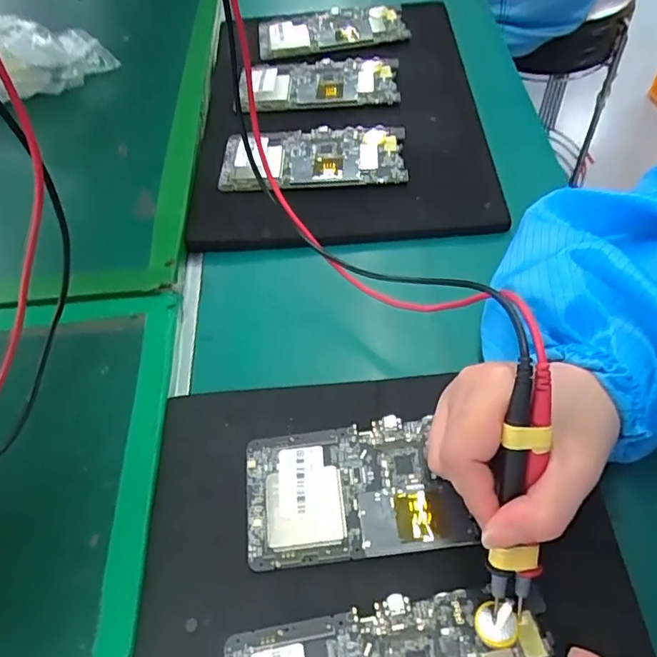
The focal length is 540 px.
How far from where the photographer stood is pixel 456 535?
279mm

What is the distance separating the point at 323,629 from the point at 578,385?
0.173 m

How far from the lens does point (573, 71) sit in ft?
3.315

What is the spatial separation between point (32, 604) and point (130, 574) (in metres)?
0.051

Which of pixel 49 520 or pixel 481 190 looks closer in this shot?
pixel 49 520

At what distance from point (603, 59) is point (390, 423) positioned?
1010mm

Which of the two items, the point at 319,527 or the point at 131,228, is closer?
the point at 319,527

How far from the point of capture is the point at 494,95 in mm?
541

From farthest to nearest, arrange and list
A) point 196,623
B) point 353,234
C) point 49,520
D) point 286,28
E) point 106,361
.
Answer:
point 286,28, point 353,234, point 106,361, point 49,520, point 196,623

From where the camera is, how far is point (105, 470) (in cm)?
31.5

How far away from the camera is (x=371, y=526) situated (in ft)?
0.933

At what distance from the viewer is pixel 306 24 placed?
59.3cm

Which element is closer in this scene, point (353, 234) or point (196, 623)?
point (196, 623)

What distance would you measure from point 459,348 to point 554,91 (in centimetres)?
97.8

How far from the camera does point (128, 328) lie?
14.71 inches

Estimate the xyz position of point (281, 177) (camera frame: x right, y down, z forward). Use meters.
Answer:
(-0.040, -0.128, 0.455)

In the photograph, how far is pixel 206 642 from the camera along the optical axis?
0.871 feet

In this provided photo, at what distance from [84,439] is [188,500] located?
3.00 inches

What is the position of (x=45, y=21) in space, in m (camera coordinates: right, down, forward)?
(-0.375, -0.406, 0.709)

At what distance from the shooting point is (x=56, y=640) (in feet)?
0.882

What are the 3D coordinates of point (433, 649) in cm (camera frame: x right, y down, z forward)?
(5.0, 15.2, 25.4)

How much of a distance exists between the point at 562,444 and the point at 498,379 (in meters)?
0.040

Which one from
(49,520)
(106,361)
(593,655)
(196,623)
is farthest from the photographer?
(106,361)
